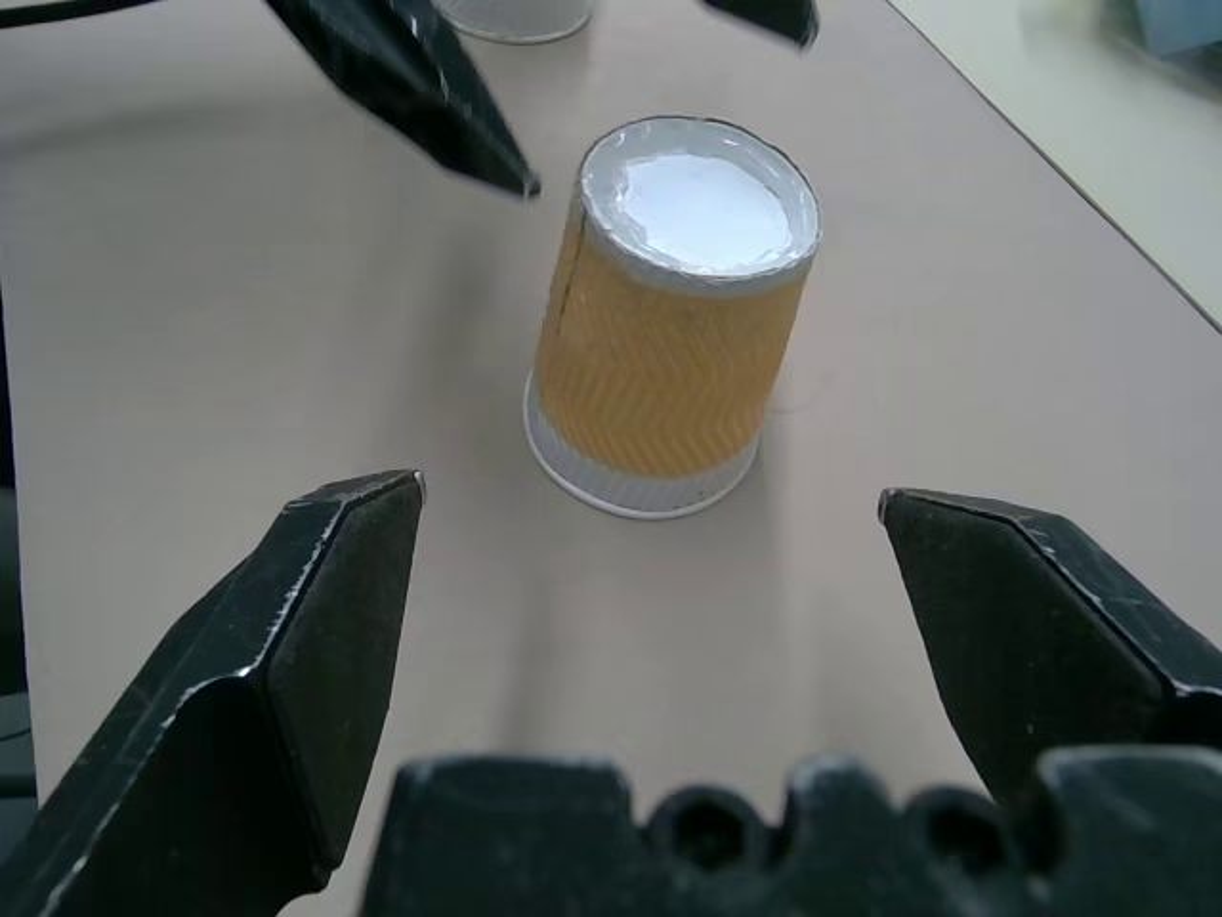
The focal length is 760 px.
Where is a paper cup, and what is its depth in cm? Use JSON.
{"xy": [694, 230], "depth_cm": 16.2}
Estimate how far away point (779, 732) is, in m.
0.177
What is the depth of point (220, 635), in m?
0.060
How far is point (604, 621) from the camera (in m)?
0.190
